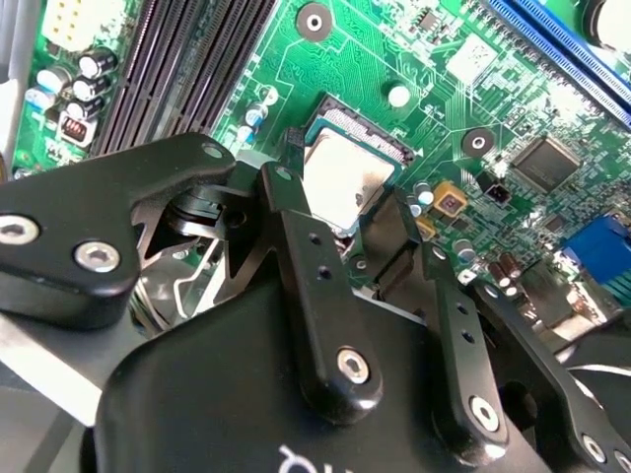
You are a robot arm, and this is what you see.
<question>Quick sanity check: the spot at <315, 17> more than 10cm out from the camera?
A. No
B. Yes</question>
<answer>B. Yes</answer>
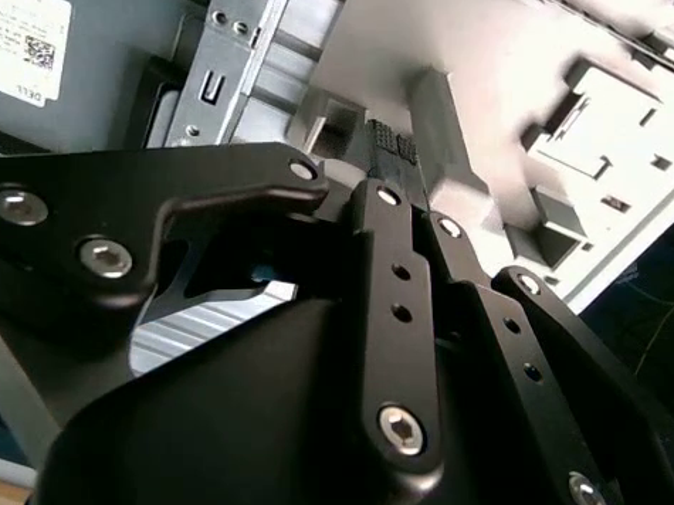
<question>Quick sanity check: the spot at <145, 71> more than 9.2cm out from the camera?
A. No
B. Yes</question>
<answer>B. Yes</answer>
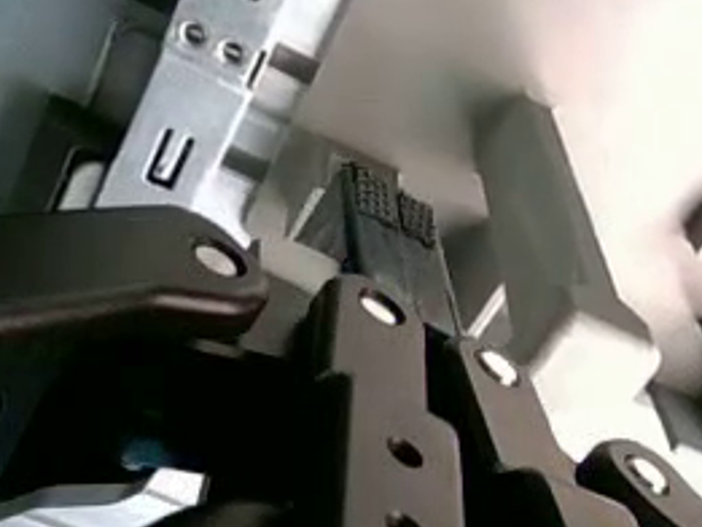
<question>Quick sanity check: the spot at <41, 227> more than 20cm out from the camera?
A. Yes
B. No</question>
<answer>B. No</answer>
